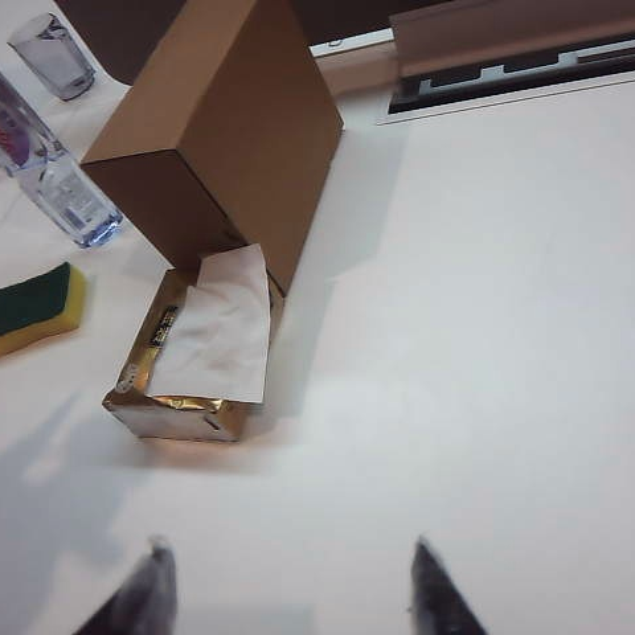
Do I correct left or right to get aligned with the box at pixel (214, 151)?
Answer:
left
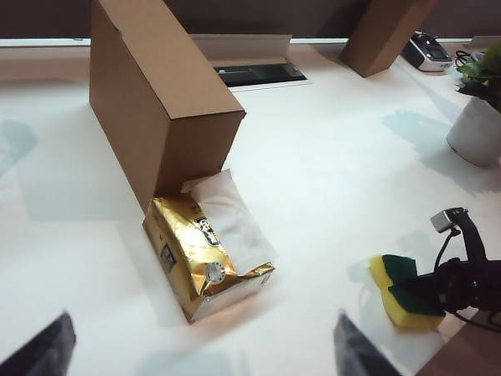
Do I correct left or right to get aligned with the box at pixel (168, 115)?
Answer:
left
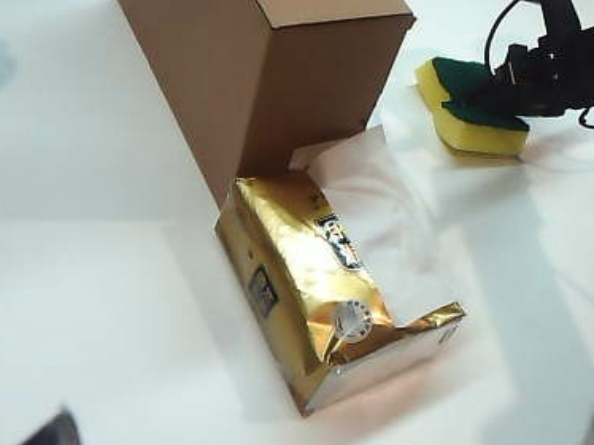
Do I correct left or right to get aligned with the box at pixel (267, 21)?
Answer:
left
